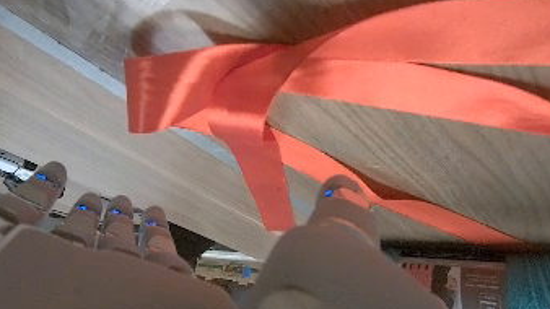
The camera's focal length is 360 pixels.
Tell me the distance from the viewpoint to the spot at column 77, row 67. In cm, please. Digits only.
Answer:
21.9
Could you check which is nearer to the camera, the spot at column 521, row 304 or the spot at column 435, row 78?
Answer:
spot at column 435, row 78
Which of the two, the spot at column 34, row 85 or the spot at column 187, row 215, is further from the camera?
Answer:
spot at column 187, row 215
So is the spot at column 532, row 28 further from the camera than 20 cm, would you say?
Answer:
no
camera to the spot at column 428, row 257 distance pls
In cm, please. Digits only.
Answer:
44.7
